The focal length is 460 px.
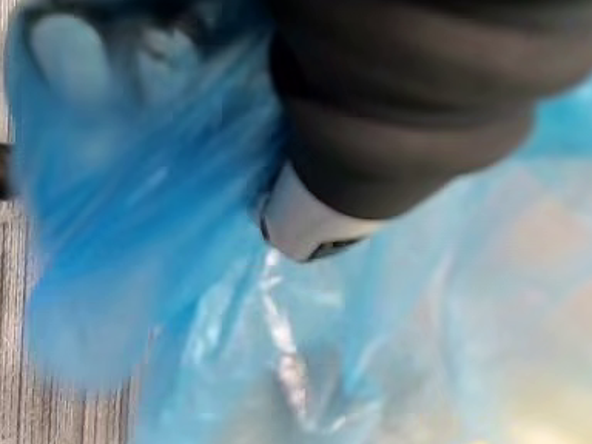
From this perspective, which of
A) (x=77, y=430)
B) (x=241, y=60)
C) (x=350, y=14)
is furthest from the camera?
(x=77, y=430)

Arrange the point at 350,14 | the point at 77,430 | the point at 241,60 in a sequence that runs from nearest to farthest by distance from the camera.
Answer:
the point at 350,14 < the point at 241,60 < the point at 77,430

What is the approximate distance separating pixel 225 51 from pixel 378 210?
0.043m

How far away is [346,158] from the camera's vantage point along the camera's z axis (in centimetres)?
7.4

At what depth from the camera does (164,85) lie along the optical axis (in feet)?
0.303

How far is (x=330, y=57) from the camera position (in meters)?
0.061

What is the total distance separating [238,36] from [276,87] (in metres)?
0.022

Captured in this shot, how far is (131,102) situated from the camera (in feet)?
0.307

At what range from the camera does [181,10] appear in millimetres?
84

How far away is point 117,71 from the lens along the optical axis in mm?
91

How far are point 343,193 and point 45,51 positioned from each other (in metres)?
0.066

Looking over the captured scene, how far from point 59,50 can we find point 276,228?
0.059 m

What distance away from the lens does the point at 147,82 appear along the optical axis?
9.2cm

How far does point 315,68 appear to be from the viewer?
0.064 m

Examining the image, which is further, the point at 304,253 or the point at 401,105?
the point at 304,253

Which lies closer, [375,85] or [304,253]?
[375,85]

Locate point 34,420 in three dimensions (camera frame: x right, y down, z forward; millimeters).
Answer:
(-322, 245, 547)

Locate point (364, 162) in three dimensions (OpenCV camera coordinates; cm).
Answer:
(1.0, -0.9, 7.4)

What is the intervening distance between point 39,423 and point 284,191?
0.609 m

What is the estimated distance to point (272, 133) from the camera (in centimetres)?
10.0

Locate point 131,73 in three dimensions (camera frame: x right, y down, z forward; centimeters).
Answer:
(-3.4, -3.1, 9.1)

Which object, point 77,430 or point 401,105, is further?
point 77,430
